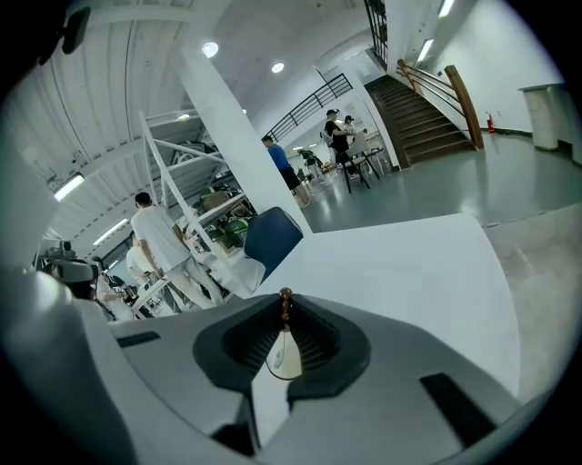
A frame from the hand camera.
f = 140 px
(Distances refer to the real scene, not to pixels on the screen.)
Q: What distance is there between point (366, 153) and point (356, 160)?
A: 0.356 metres
Q: Of point (203, 153) and point (226, 255), is the latter farther from the camera?
A: yep
Q: Pick the nearer of point (362, 181) and point (280, 276).
A: point (280, 276)
Q: From where this photo was taken, how far away is point (366, 153)?
A: 1.979 metres
Q: Quick sanity check: point (208, 192) more than 2.3 metres out from the camera?
A: nope
Q: What distance separates point (356, 160) from the camera?
A: 1.870 metres
Q: Point (362, 181) and point (208, 192): distance?
A: 2.463 metres
